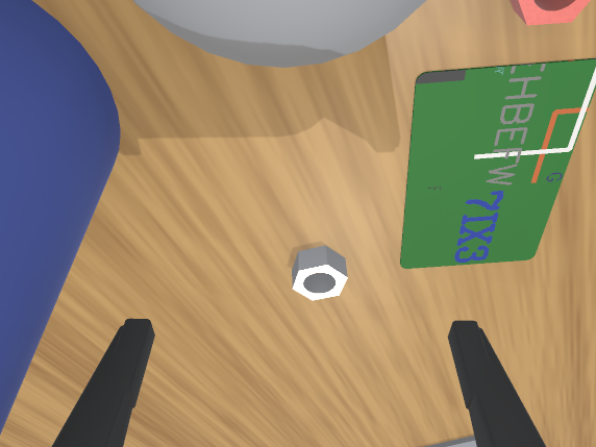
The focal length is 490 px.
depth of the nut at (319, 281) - 198 mm
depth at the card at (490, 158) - 161 mm
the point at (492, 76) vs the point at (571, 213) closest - the point at (492, 76)
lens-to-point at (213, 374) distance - 255 mm
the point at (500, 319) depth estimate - 227 mm
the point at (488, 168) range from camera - 164 mm
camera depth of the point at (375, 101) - 147 mm
